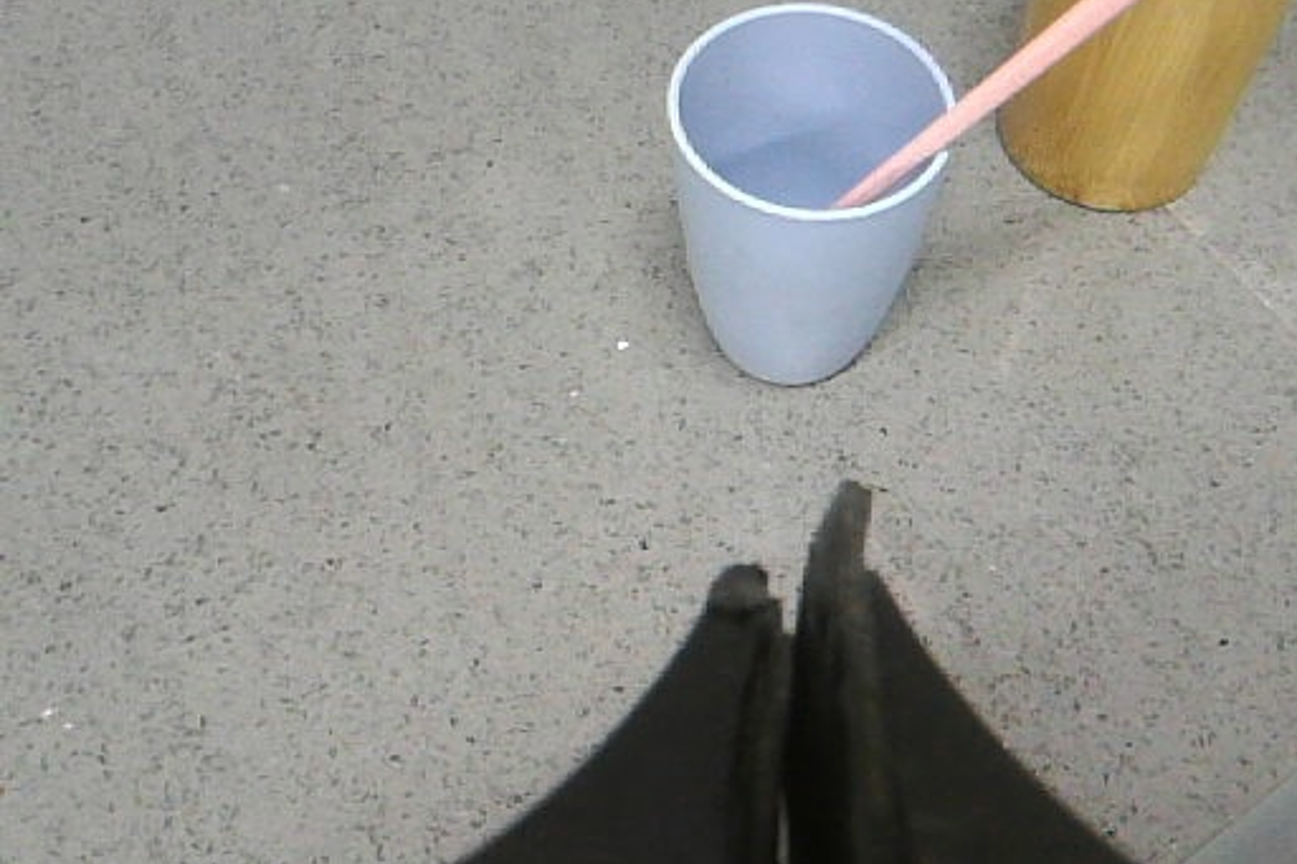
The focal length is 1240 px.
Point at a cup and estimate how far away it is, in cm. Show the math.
Pixel: (796, 95)
Endpoints: (809, 6), (809, 381)
Size in the image = 381 - 6 = 375 px
Real size ≈ 11.6 cm
Depth = focal length · real size / size in the image = 1240 · 11.6 / 375 = 38.4 cm
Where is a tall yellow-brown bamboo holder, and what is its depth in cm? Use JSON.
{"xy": [1123, 125], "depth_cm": 42.6}
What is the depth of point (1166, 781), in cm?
35.3
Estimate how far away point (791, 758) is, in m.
0.11
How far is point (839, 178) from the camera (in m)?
0.40
